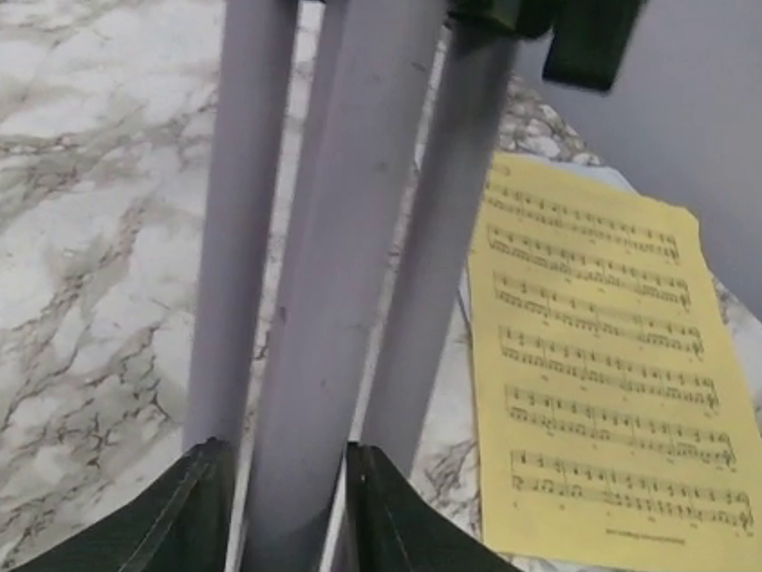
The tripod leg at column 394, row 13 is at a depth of 0.103 meters.
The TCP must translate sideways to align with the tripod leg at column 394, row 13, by 0.018 meters to the right.
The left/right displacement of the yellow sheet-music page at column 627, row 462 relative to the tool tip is 0.192 meters to the right.
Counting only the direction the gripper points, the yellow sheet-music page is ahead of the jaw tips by 0.149 meters.
